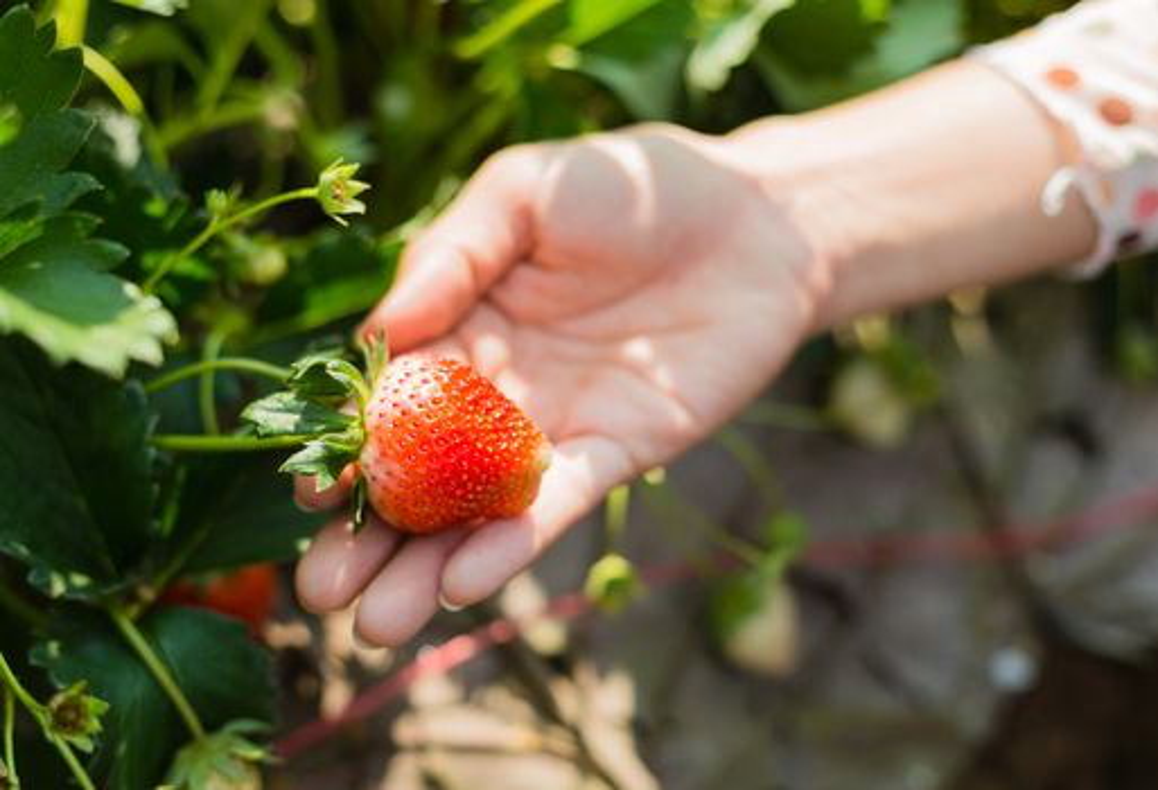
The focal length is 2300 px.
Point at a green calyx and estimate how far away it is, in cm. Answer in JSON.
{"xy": [321, 414], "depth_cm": 40.9}
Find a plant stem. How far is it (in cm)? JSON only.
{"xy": [224, 226], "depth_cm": 41.8}
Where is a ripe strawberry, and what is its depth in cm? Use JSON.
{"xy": [409, 439], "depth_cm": 41.2}
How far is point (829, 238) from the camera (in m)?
0.527
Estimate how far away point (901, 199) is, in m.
0.542
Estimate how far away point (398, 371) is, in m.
0.418
